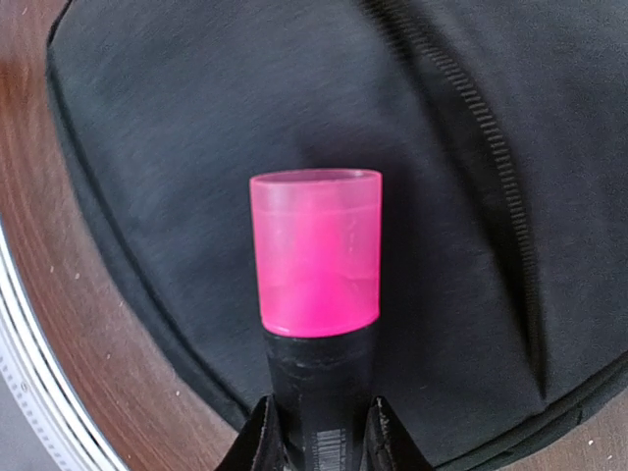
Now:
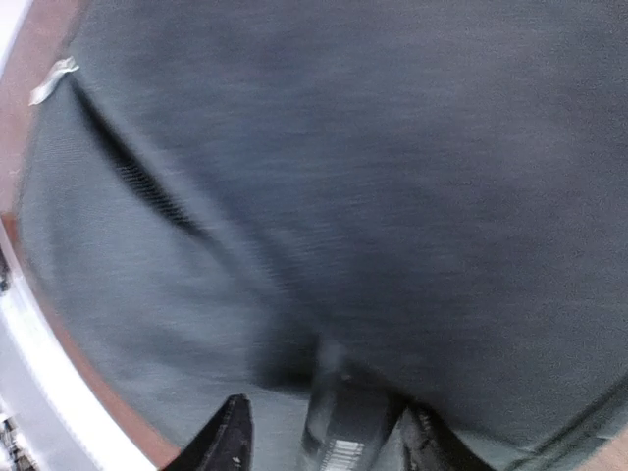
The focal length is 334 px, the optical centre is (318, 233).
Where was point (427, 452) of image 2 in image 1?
on the gripper
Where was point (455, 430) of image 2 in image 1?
on the gripper
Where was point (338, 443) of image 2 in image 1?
moved
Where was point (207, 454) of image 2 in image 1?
on the gripper
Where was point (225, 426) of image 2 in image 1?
on the gripper
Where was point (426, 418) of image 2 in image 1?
on the gripper
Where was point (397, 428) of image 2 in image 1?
on the gripper
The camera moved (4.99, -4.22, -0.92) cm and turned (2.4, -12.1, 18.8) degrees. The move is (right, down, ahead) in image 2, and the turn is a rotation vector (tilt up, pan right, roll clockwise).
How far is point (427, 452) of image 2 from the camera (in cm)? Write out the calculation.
Match in image 1: it moves with the camera, so can't triangulate
Depth by eye ~ 6.9 cm
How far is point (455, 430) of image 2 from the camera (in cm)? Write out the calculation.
Match in image 1: it moves with the camera, so can't triangulate
Depth by eye ~ 7.6 cm
